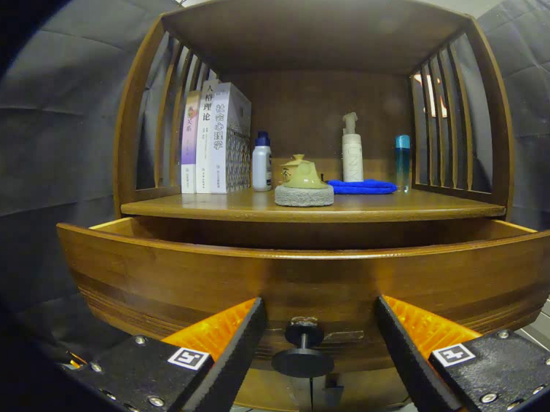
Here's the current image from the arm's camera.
**Question:** Could you estimate how far the spot at pixel 444,328 is from the camera? Tell me briefly.
**Answer:** The depth of the spot at pixel 444,328 is 7.8 centimeters.

**Question:** Estimate depth: the spot at pixel 176,84. Answer in a sentence.
**Answer:** Looking through the camera, the spot at pixel 176,84 is about 38.4 centimeters away.

**Question:** Can you tell me which is farther away, the spot at pixel 433,352 or the spot at pixel 433,64? Answer in a sentence.
**Answer:** When the spot at pixel 433,352 and the spot at pixel 433,64 are compared by camera distance, the farther is the spot at pixel 433,64.

**Question:** The spot at pixel 309,266 or the spot at pixel 215,113: which one is nearer the camera? Answer in a sentence.
**Answer:** In this photo, of the spot at pixel 309,266 and the spot at pixel 215,113, the one closer to the camera is the spot at pixel 309,266.

**Question:** please estimate depth for the spot at pixel 173,86
Use a full sentence.
**Answer:** The distance between the camera and the spot at pixel 173,86 comes out to 37.9 centimeters.

